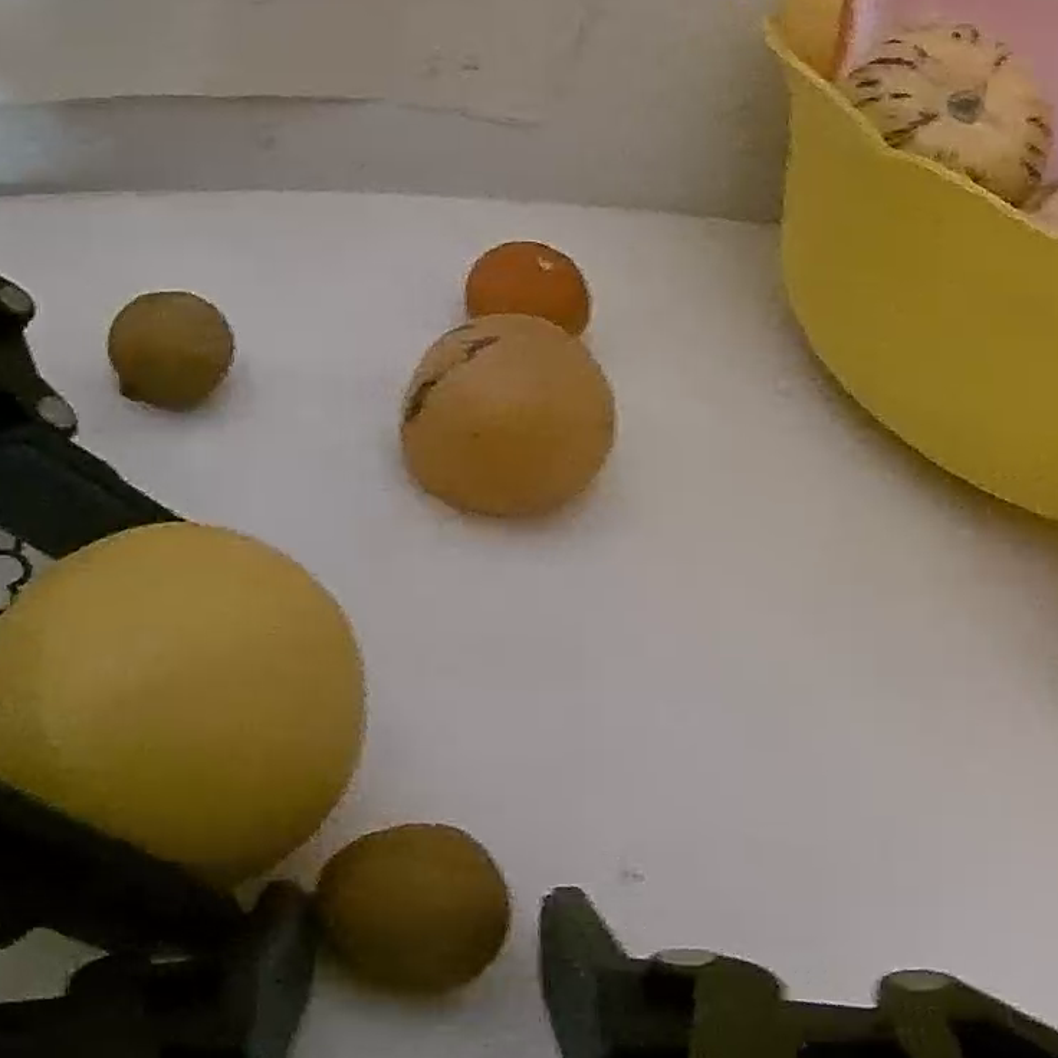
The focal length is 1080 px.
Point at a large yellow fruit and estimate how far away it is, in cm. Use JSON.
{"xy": [168, 686], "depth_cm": 13.0}
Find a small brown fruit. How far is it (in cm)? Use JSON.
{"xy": [168, 350], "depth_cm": 22.4}
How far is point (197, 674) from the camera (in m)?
0.13
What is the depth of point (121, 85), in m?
0.26
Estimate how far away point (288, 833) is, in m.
0.14
